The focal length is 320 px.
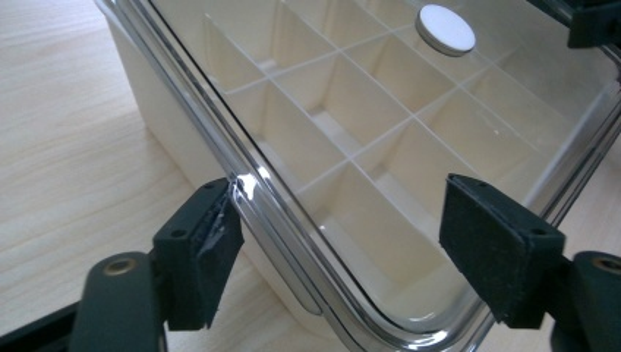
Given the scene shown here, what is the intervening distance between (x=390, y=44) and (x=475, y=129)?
87 mm

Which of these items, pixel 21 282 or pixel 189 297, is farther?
pixel 21 282

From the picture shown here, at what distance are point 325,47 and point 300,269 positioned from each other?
161 millimetres

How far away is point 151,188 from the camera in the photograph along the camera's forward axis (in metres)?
0.173

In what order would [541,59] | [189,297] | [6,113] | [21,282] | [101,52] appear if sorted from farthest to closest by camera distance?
[541,59], [101,52], [6,113], [21,282], [189,297]

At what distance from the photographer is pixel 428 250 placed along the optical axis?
0.142 meters

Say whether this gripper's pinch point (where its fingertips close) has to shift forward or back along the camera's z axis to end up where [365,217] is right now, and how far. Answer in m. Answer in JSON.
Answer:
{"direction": "forward", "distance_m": 0.051}

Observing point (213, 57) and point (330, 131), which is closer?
point (213, 57)

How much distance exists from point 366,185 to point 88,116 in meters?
0.166

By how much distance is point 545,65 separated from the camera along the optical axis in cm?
25.4

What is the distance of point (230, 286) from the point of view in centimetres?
15.6

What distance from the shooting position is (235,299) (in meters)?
0.154

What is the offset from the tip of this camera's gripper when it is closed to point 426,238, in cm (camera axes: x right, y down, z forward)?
(4.2, 2.0, 2.7)

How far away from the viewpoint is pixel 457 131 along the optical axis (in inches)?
9.00

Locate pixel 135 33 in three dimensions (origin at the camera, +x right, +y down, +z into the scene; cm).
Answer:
(-6.5, -5.3, 11.8)

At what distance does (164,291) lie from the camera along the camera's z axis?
6.5 cm

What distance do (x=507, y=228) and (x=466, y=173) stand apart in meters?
0.113

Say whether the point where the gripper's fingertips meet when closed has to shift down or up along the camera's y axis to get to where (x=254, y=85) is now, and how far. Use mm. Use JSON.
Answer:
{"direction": "up", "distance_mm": 55}

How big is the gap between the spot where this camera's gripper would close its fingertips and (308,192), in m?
0.033

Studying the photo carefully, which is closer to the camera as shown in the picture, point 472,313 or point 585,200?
point 472,313

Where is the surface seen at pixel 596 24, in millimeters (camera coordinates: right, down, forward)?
(179, -95, 198)

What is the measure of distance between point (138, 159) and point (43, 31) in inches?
4.82

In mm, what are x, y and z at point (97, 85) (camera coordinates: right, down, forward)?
(-134, -57, 199)

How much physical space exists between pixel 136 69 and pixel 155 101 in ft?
0.056

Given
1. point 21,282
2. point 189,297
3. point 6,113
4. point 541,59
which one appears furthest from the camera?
point 541,59

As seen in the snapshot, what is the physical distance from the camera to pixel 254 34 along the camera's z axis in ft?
0.729

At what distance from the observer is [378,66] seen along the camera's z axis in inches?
9.78
